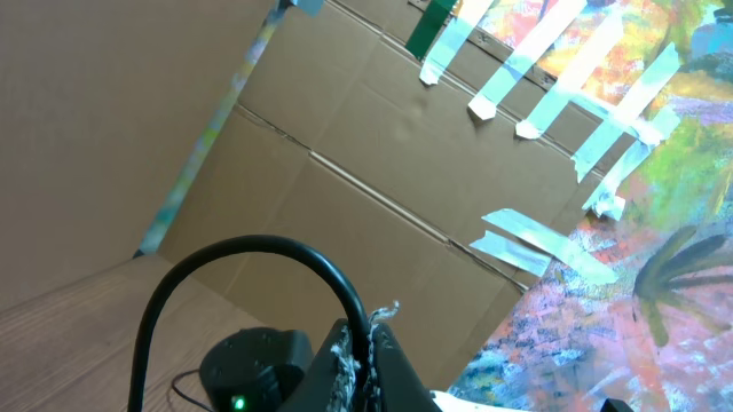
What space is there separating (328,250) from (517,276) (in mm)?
449

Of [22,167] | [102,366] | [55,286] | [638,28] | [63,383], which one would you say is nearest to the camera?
[22,167]

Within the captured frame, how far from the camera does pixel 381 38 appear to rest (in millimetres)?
806

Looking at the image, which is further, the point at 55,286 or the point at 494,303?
the point at 494,303

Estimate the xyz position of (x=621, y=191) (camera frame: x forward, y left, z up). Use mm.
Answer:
(815, -560, 33)

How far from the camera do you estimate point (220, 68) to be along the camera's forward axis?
75.7 cm

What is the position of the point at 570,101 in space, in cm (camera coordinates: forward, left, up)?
(79.4, -43.7, 22.7)

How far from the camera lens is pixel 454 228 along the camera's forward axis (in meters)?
0.861

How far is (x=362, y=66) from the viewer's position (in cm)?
82.0

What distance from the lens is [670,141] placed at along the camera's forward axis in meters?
0.789

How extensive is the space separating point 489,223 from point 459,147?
0.188m

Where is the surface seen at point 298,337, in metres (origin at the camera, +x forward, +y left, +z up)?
(0.258, 0.048, -0.091)

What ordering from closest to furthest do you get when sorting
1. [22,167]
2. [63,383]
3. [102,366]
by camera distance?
1. [22,167]
2. [63,383]
3. [102,366]

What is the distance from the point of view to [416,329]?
912mm

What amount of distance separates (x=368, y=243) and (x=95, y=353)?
0.556 m

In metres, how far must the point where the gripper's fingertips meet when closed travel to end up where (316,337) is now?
0.908

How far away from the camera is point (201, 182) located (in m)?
0.904

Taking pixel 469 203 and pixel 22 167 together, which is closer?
pixel 22 167

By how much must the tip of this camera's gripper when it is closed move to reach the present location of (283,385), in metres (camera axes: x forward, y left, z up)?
(0.142, 0.053, -0.081)

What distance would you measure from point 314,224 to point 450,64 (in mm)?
475

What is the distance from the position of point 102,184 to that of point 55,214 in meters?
0.083

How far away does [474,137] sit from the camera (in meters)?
0.824

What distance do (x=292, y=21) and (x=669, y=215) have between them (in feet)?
3.072

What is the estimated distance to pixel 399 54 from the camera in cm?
80.9

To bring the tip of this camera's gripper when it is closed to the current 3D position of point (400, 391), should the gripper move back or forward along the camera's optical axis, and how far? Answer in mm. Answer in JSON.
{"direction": "back", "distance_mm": 36}

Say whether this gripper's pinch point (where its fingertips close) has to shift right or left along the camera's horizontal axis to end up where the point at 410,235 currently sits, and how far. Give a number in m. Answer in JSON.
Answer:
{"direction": "right", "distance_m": 0.102}

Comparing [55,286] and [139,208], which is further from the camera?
[139,208]
